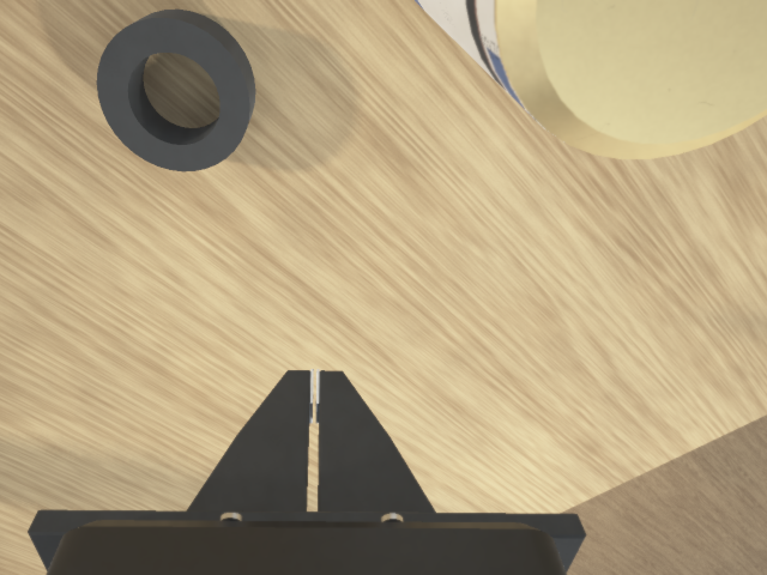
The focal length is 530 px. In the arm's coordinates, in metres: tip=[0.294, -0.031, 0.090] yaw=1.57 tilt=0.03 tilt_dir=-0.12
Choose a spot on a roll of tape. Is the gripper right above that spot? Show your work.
Roll of tape: pixel (140, 113)
Spot straight below the gripper: (318, 241)
Error right in the image ≈ -0.067 m
Error up in the image ≈ 0.060 m
Image right, in the arm's axes = (cos(yaw), sin(yaw)) = (cos(1.57), sin(1.57)) = (0.001, 1.000)
Image up, in the arm's axes = (-sin(yaw), cos(yaw)) = (-1.000, 0.001)
Move = error right × image right + error up × image up = -0.067 × (0.001, 1.000) + 0.060 × (-1.000, 0.001) = (-0.060, -0.067) m
Target = tip + move = (0.294, -0.031) + (-0.060, -0.067) = (0.234, -0.098) m
Distance to move = √((-0.060)² + (-0.067)²) = 0.090 m
Lined up (within 0.02 m)? 0.090 ≥ 0.02, so no
